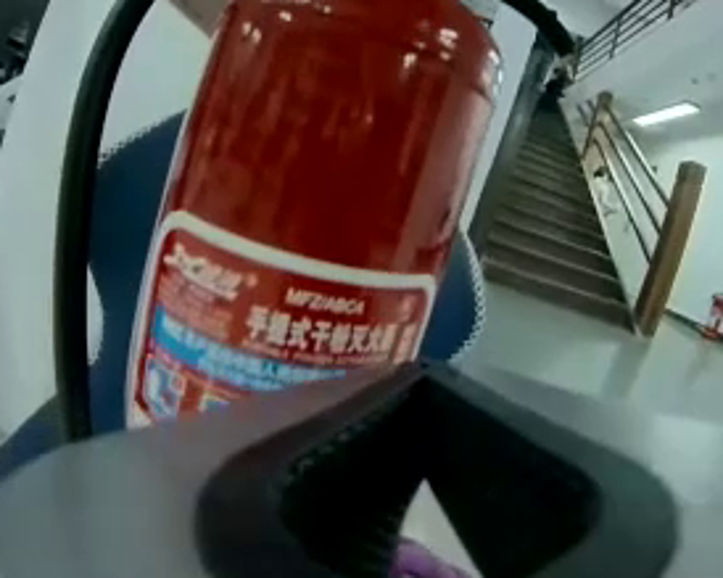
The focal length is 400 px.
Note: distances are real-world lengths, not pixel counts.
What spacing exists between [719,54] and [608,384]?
2.967 meters

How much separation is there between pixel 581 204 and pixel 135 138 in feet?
11.909

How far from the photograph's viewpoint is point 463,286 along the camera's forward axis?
42.5 cm

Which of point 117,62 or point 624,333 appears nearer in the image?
point 117,62

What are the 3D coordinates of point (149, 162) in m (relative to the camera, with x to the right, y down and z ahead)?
(-0.225, -0.120, 0.385)

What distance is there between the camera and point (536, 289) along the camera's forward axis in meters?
2.417

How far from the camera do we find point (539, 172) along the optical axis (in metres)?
3.416

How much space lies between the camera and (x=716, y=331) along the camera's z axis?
263.6cm

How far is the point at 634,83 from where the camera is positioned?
315.7cm

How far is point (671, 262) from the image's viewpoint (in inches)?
84.84

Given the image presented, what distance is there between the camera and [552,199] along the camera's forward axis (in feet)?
10.365

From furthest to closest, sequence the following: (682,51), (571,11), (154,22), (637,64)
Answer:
(571,11), (637,64), (682,51), (154,22)

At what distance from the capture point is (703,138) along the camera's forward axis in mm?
3068

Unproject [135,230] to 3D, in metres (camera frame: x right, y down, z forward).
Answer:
(-0.240, -0.051, 0.406)

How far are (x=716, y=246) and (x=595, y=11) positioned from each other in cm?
444.5

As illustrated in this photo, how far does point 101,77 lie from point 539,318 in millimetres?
2284

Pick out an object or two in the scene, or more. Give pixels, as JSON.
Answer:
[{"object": "label", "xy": [275, 323]}, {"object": "extinguisher", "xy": [315, 125]}]

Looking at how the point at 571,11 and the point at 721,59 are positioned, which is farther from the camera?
the point at 571,11
